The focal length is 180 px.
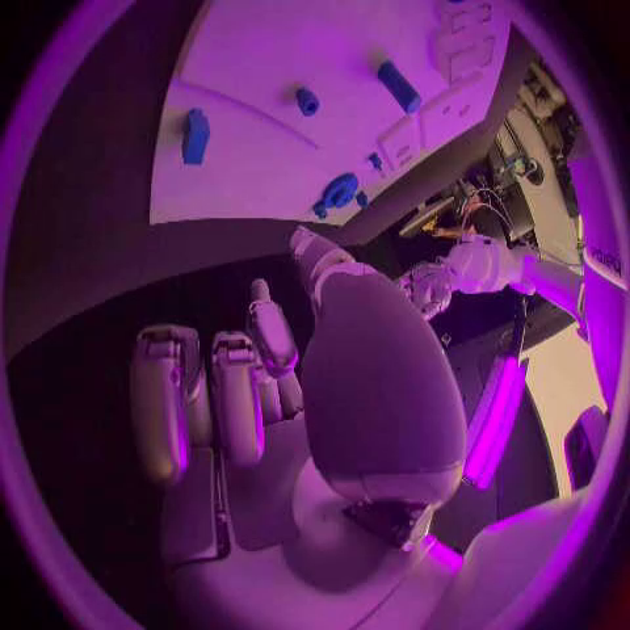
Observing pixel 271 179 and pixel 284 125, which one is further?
pixel 271 179

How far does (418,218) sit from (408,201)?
4.505 feet

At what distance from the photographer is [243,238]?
0.815 feet

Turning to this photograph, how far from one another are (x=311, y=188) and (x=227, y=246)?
140mm

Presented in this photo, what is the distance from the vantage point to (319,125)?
0.125 metres

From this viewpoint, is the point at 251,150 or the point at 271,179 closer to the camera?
the point at 251,150

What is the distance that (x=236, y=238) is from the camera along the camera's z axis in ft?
0.781

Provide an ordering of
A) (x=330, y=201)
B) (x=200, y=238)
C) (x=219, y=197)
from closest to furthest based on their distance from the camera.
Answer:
(x=219, y=197)
(x=200, y=238)
(x=330, y=201)

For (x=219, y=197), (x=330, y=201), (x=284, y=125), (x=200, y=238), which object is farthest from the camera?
(x=330, y=201)

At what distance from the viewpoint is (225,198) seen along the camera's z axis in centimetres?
15.5

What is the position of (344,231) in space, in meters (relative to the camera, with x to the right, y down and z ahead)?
(0.100, -0.194, 0.483)

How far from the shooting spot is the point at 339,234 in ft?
1.580

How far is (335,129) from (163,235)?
0.196m

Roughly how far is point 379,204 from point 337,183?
0.770 feet

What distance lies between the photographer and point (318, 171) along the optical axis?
192 mm

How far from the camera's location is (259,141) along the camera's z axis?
0.114 meters

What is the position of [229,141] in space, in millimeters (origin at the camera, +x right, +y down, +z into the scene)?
(-61, -106, 100)

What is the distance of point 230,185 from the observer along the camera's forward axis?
5.63 inches

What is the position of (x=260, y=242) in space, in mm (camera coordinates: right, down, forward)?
(-86, -103, 292)

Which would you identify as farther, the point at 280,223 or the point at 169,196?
the point at 280,223

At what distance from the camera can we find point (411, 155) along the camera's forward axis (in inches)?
8.78

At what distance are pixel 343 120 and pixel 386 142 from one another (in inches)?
3.52

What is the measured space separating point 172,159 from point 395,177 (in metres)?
0.368
